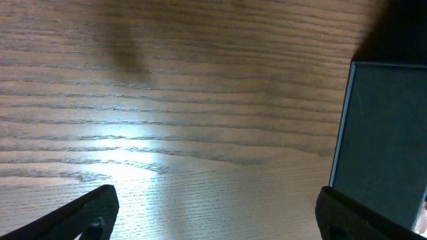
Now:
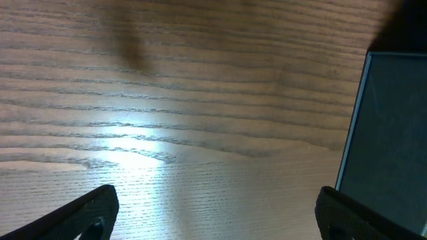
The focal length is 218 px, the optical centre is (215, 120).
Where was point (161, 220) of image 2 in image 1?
[155, 231]
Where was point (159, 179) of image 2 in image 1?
[152, 189]
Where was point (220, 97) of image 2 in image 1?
[211, 108]
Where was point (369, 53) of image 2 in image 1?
[353, 63]
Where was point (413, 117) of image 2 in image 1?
[395, 123]
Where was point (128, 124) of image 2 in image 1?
[121, 136]
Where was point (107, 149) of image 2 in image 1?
[100, 161]
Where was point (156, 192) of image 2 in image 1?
[149, 203]
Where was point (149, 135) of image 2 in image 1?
[141, 146]
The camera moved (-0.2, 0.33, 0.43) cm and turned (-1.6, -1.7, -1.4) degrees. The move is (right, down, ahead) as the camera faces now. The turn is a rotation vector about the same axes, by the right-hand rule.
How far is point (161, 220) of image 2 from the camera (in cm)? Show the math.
Same point in image 1: (155, 231)
Lens distortion: small
With the camera's turn undone = (155, 231) rotated by (1.6, 1.7, 1.4) degrees = (160, 221)
Shift in x = 160 - 161 = -1 px, too small to triangulate
Depth by eye: about 20.5 cm
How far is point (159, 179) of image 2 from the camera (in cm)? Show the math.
Same point in image 1: (152, 189)
Lens distortion: small
With the camera's turn undone = (152, 189) rotated by (1.6, 1.7, 1.4) degrees = (158, 180)
Shift in x = 158 - 159 = -1 px, too small to triangulate
Depth by eye: about 18.8 cm
